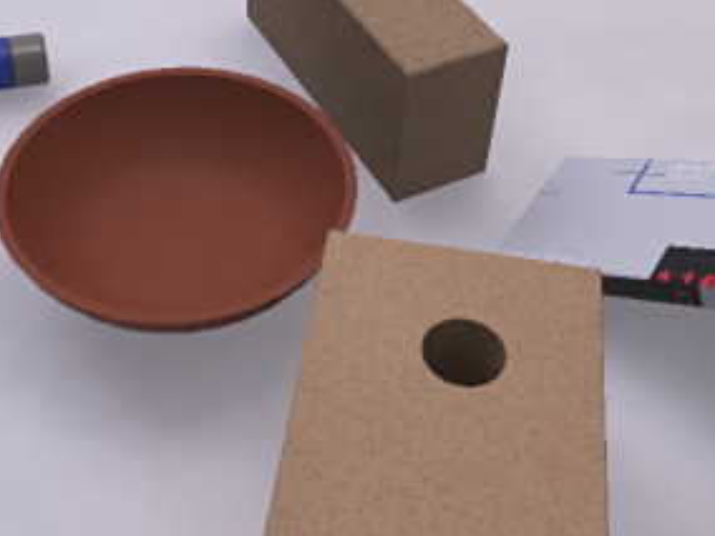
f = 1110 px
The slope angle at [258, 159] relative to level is 43 deg.
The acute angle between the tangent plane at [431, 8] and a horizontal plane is 0 deg.
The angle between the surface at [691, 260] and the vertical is 64 deg.
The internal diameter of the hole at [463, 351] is 16mm.
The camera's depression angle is 49 deg.
